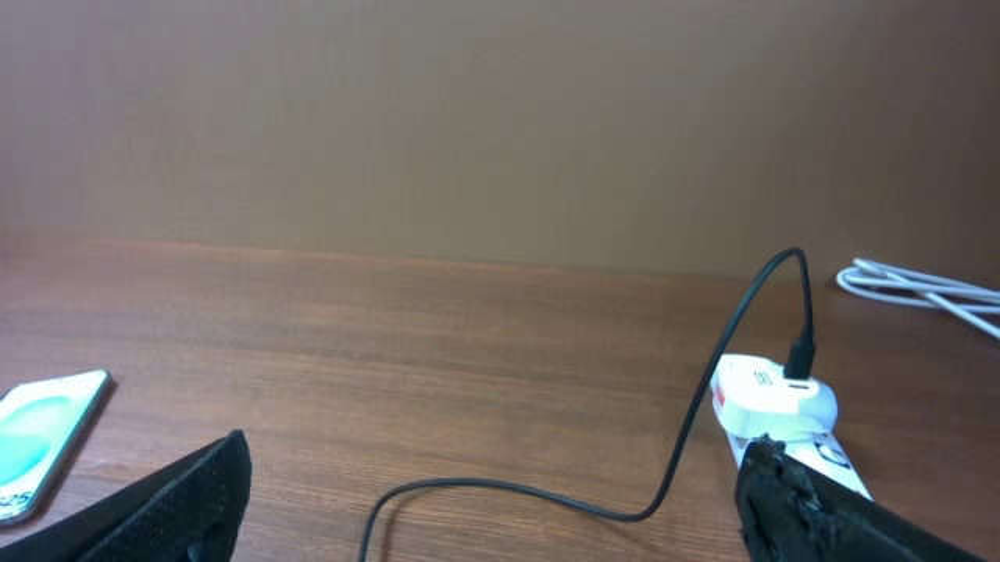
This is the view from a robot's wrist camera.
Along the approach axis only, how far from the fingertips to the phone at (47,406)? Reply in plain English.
227 millimetres from the fingertips.
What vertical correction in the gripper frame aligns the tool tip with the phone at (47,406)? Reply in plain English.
Move 170 millimetres down.
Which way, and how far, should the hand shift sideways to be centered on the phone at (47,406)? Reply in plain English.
335 millimetres left, more or less.
